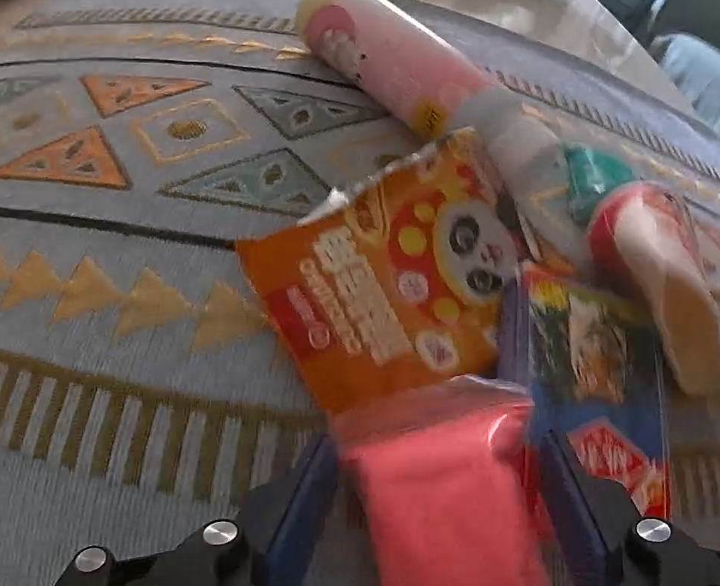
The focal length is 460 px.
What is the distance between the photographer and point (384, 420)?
121 mm

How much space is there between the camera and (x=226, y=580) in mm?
67

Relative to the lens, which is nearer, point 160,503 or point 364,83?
point 160,503

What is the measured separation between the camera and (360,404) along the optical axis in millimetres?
133

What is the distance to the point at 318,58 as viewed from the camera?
26.1 cm

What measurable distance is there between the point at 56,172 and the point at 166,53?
4.53 inches

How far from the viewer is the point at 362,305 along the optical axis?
0.482 ft

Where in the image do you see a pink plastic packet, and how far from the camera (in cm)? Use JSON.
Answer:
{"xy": [457, 538], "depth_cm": 9.3}

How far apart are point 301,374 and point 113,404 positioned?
0.197 ft

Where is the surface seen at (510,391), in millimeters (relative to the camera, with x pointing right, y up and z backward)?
(41, -27, -120)

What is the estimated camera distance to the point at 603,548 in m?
0.065

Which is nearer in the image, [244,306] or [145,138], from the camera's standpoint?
[244,306]

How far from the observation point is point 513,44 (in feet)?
1.162

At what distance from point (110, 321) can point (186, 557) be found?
0.093 meters

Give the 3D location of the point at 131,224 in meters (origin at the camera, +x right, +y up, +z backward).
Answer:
(-0.089, 0.027, -0.162)

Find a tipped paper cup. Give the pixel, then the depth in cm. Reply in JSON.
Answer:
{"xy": [660, 260], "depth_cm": 13.2}

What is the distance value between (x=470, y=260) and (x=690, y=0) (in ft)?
4.453

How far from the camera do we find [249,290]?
0.508 ft

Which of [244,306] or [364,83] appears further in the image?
[364,83]

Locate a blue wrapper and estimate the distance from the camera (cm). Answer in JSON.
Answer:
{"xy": [593, 373], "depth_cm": 13.1}

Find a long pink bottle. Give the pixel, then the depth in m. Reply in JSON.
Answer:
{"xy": [397, 64], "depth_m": 0.205}

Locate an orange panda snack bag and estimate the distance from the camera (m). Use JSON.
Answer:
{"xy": [397, 282], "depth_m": 0.153}
